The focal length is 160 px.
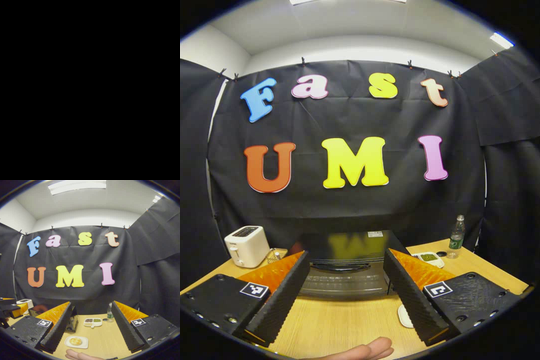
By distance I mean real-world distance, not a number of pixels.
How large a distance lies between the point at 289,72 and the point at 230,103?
457mm

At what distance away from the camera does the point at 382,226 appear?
0.76m

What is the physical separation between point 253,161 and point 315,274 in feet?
2.37

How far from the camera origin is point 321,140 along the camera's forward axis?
0.78 m

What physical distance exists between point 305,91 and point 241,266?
3.483 ft

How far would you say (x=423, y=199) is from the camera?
2.588ft

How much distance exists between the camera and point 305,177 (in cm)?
75.1

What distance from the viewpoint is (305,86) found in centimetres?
77.2

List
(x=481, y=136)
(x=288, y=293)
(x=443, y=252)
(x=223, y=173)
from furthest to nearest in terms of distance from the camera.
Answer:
1. (x=481, y=136)
2. (x=223, y=173)
3. (x=443, y=252)
4. (x=288, y=293)

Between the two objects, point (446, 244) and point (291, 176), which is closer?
point (446, 244)

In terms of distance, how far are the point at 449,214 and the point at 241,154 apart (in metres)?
1.25

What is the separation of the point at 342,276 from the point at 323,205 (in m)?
0.47

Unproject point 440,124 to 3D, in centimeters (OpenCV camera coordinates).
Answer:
(49.8, -38.2, 83.6)

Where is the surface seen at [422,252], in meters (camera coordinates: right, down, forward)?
(0.273, 0.344, 0.579)

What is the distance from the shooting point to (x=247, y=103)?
0.71m

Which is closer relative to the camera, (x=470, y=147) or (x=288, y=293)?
(x=288, y=293)

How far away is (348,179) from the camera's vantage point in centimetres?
77.2

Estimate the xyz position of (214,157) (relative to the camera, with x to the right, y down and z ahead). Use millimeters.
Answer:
(-825, -157, 622)

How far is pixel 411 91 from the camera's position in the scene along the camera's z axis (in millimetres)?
859

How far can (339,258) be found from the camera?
12.64 inches

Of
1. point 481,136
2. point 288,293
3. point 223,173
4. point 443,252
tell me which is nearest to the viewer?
point 288,293

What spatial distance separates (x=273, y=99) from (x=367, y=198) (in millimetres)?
853
